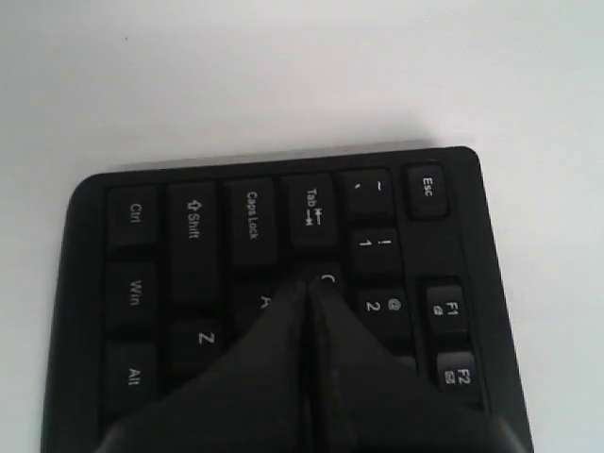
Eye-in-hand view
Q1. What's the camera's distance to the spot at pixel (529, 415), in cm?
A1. 15.3cm

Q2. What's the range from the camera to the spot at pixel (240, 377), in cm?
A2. 7.0cm

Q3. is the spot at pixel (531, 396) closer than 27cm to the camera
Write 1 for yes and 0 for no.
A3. 1

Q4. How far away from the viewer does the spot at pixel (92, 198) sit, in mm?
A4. 154mm

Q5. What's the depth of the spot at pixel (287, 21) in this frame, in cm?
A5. 18.9cm

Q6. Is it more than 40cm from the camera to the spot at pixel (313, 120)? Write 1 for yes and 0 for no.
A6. 0

